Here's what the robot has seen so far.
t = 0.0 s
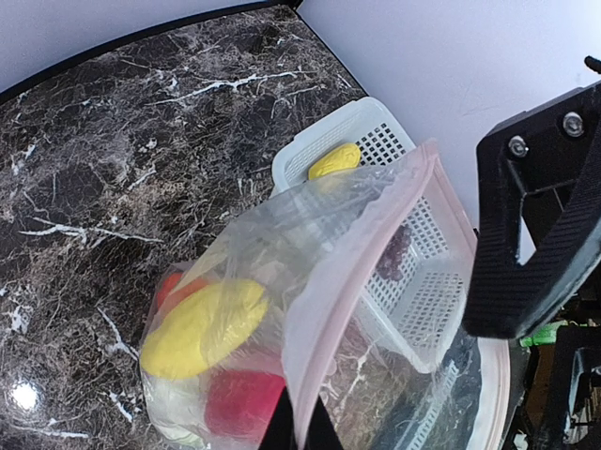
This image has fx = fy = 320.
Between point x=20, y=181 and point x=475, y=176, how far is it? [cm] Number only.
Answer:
82.2
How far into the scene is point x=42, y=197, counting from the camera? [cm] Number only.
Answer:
28.5
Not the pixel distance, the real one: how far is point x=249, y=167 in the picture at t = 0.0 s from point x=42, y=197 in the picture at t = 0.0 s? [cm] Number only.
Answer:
27.2
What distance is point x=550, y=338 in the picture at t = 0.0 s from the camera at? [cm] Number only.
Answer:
65.3
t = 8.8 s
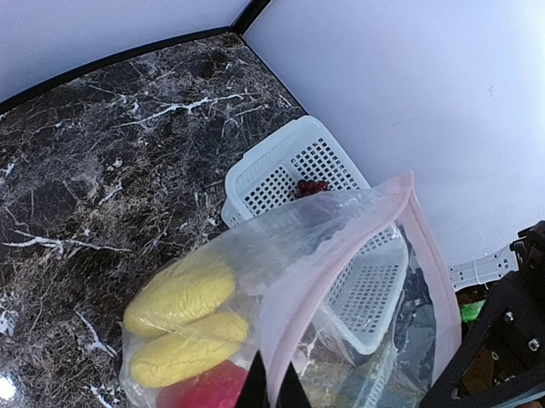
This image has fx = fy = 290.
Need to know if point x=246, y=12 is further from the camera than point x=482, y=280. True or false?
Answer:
True.
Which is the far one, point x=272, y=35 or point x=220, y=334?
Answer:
point x=272, y=35
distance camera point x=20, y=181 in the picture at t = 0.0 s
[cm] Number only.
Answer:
27.3
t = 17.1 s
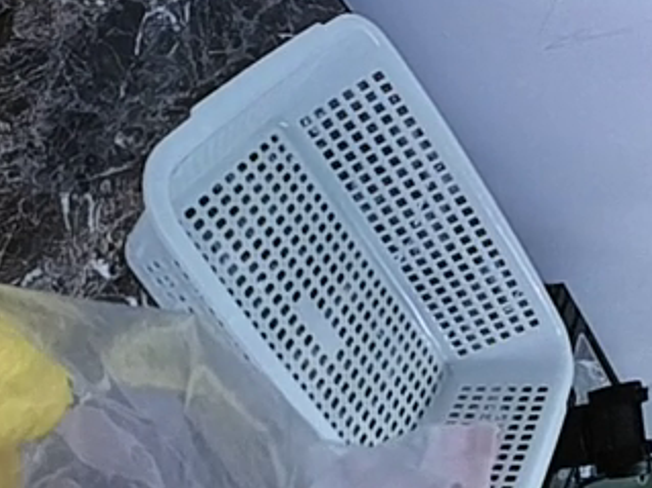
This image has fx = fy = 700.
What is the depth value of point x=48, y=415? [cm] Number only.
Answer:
23.2
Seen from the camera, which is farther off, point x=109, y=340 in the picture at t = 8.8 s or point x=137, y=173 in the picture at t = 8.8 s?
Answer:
point x=137, y=173 in the picture at t = 8.8 s
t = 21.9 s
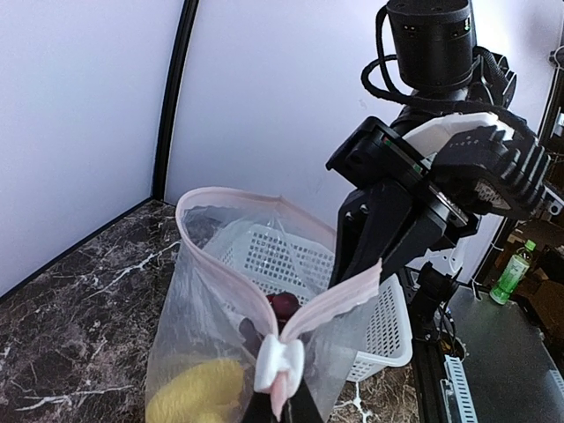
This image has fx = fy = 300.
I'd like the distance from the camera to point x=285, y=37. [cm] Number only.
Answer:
66.6
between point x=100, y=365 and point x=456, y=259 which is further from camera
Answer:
point x=456, y=259
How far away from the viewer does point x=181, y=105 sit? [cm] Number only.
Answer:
79.4
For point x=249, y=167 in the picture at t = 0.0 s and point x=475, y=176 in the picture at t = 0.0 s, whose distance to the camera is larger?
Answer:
point x=475, y=176 in the picture at t = 0.0 s
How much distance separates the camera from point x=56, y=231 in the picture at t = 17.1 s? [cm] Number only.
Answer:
38.8
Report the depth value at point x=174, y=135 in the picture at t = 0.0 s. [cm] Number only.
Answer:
39.1
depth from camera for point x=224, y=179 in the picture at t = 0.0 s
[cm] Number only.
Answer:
41.3
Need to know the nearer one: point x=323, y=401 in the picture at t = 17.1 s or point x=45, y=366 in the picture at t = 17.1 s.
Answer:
point x=45, y=366 in the picture at t = 17.1 s
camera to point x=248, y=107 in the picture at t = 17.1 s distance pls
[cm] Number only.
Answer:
39.6
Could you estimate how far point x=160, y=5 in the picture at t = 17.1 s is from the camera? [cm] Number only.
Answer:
49.3
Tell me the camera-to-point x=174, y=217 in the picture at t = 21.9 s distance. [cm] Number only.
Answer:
76.1
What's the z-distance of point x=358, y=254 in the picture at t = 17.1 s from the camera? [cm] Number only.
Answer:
56.7
